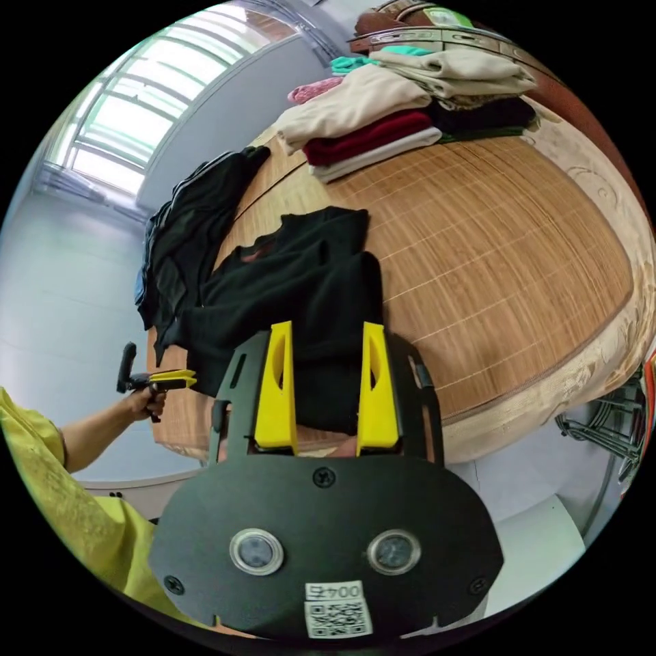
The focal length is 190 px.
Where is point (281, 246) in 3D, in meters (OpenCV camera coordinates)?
(-0.107, -0.190, 0.385)

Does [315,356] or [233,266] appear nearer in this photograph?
[315,356]

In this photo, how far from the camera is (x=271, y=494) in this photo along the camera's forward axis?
4.0 cm

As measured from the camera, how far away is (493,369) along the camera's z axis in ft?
0.582

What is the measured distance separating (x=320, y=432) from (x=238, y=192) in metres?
0.848

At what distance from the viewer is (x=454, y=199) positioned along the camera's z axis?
0.231 metres

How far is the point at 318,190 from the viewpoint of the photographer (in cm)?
38.5

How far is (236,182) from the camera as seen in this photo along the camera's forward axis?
0.558m

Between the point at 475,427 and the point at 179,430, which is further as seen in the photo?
the point at 179,430

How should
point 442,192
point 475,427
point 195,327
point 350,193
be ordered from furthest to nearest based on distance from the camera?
point 195,327 → point 350,193 → point 442,192 → point 475,427

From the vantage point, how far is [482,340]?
0.190 meters

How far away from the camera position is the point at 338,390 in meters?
0.247

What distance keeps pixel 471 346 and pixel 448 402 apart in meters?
0.075

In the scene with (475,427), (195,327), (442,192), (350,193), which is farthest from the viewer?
(195,327)

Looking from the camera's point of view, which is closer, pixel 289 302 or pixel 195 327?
pixel 289 302

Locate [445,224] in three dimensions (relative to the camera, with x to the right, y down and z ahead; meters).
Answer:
(0.178, -0.168, 0.236)

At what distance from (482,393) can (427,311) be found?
12.7 centimetres

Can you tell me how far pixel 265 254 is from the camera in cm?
41.2

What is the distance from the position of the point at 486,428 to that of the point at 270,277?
0.444 meters

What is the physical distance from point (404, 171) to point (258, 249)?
37.9 centimetres

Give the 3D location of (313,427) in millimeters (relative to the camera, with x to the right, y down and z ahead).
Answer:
(-25, 136, 255)

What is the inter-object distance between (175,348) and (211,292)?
16.63 inches

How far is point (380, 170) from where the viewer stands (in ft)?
1.025
